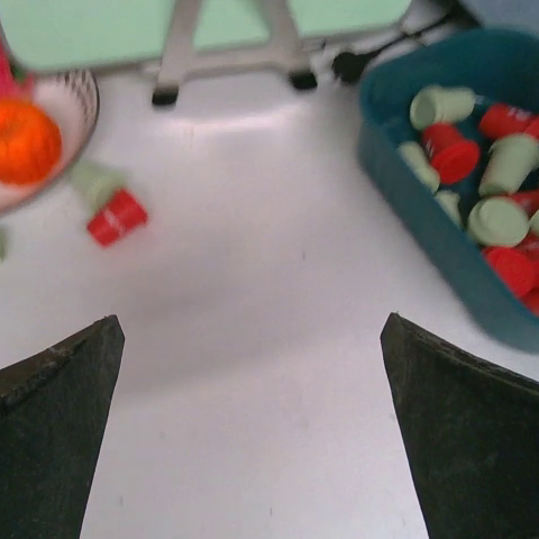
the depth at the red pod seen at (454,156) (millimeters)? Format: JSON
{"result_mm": 329}
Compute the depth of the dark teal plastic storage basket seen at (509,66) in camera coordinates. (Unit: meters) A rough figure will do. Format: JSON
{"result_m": 0.35}
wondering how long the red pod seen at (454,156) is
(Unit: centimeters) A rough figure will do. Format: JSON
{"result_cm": 5}
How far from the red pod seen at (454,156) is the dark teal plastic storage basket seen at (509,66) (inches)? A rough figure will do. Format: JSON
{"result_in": 4}
